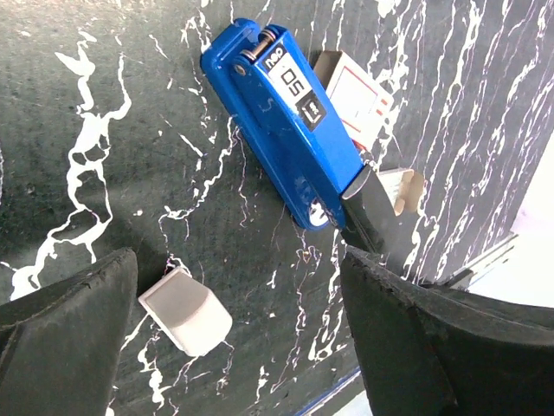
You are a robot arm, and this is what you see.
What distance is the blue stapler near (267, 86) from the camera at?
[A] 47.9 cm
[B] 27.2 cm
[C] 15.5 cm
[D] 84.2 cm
C
